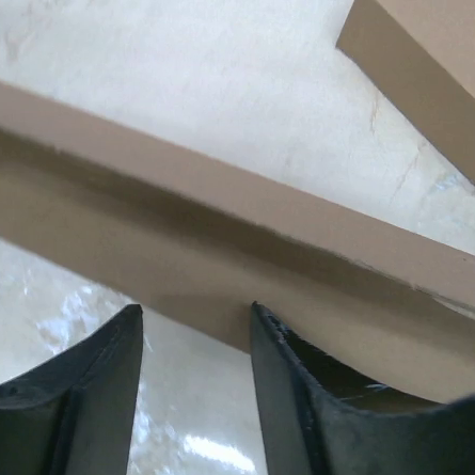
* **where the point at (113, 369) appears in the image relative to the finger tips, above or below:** below
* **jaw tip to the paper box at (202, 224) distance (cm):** 3.2
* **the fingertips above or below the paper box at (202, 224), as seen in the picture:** below
